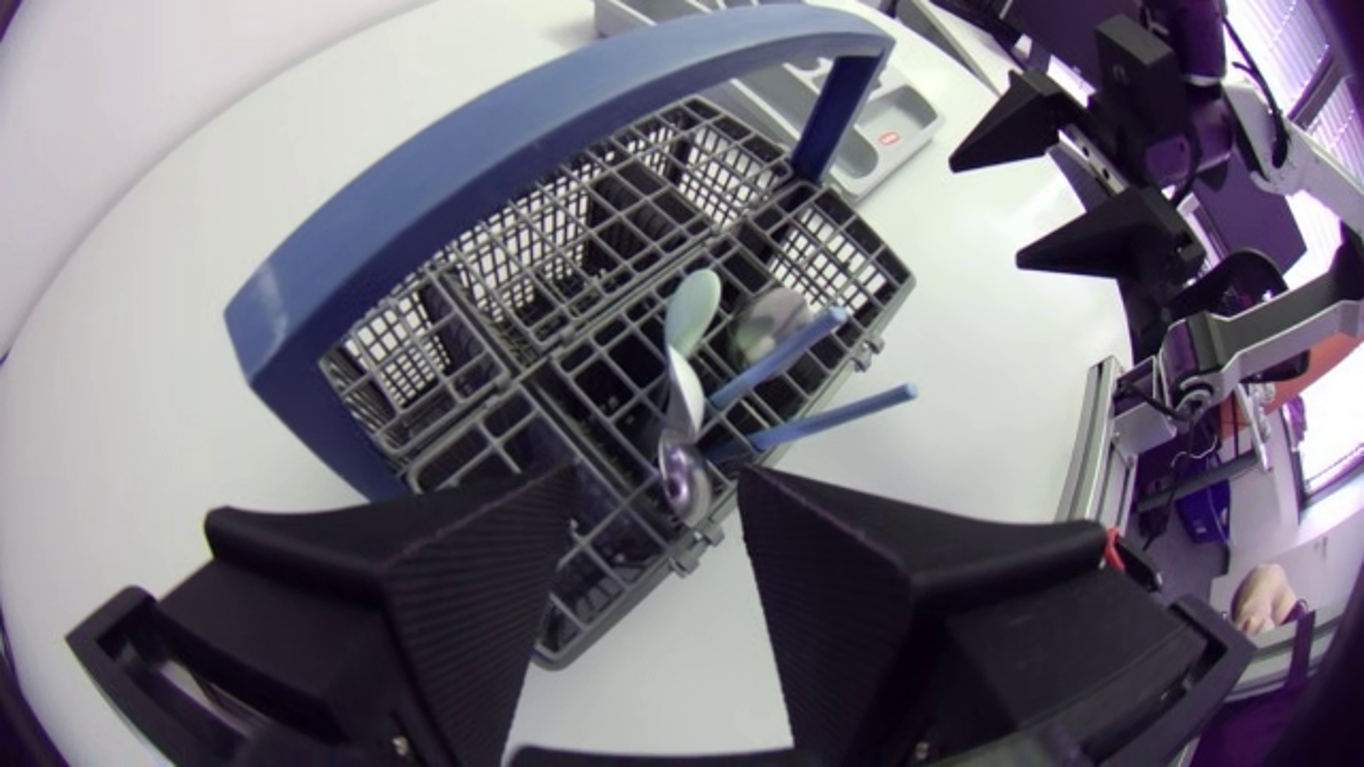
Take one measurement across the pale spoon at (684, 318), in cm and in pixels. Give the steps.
Physical size ≈ 2.4 cm
Opposite edges: (669, 345), (712, 271)
Apparent size = sqrt((712 - 669)^2 + (345 - 271)^2) = 86 px
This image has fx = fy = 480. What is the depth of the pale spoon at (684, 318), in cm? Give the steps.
Distance = focal length * physical size / apparent size = 480 * 2.4 / 86 = 13.4 cm
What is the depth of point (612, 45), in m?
0.073
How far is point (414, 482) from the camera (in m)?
0.120
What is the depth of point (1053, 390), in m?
0.357
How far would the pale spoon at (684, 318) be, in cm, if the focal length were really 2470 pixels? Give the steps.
Distance = focal length * physical size / apparent size = 2470 * 2.4 / 86 = 68.9 cm
